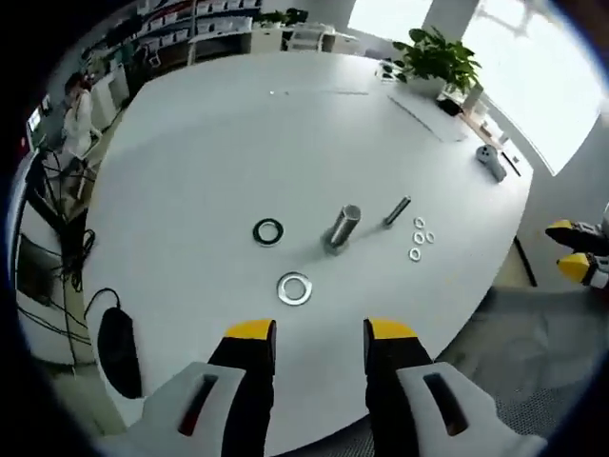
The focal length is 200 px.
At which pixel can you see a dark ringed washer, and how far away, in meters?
(268, 231), 0.246 meters

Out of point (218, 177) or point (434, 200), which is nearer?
point (218, 177)

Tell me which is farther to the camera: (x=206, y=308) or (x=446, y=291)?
(x=446, y=291)

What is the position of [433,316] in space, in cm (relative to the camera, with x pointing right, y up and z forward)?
(15.9, -11.5, 22.4)

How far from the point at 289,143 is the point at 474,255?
15.44 inches

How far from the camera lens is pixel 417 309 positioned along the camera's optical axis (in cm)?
22.6

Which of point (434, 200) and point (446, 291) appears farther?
point (434, 200)

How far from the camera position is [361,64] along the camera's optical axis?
73.0 centimetres

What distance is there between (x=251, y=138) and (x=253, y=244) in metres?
0.208

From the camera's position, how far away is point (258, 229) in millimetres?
245

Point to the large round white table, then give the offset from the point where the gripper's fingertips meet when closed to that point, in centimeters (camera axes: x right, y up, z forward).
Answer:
(209, 152), offset (-18.2, 18.7, 17.2)

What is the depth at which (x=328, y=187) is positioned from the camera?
0.295m

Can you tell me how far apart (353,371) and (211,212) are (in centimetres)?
26.4

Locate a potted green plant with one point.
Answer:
(436, 59)

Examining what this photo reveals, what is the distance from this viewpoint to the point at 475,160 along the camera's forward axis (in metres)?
0.463

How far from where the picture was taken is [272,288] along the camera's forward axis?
0.705 ft

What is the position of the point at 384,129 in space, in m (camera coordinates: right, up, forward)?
(0.159, 0.236, 0.408)

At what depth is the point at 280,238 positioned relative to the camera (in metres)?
0.244

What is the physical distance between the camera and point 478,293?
9.80 inches

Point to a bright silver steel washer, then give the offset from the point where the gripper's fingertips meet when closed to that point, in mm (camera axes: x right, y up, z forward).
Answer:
(294, 288), offset (-22, -13, 95)

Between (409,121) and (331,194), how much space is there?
15.56 inches
